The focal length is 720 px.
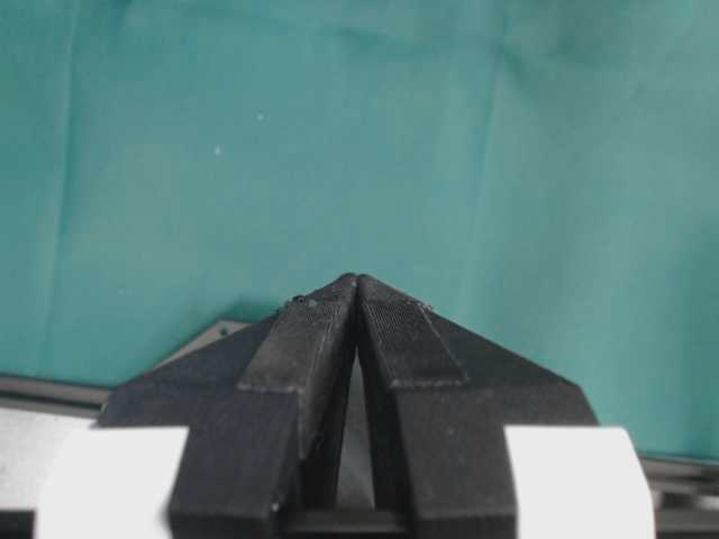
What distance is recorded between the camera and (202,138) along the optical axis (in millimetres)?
361

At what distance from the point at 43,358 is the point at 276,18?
209 mm

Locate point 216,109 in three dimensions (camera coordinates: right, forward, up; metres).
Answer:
(-0.066, 0.360, 0.078)

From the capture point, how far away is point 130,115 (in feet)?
1.168

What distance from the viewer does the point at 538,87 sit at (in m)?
0.374

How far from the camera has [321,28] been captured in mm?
361

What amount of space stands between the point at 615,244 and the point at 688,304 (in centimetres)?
5.5

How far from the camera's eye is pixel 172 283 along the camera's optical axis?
36.6 cm

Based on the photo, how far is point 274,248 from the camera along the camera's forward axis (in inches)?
14.55

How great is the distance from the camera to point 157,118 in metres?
0.357

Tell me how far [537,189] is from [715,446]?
18.1 centimetres

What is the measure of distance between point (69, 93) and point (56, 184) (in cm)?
4.5

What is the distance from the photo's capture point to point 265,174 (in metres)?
0.366

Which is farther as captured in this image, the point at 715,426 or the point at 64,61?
the point at 715,426

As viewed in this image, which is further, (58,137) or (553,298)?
(553,298)

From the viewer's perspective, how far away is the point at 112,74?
0.353 meters

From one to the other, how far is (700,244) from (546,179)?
3.74 inches

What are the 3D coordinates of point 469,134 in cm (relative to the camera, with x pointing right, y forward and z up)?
(6.4, 37.3, 6.8)

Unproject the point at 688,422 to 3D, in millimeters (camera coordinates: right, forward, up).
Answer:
(192, 400, -89)

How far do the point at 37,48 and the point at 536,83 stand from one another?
252 millimetres
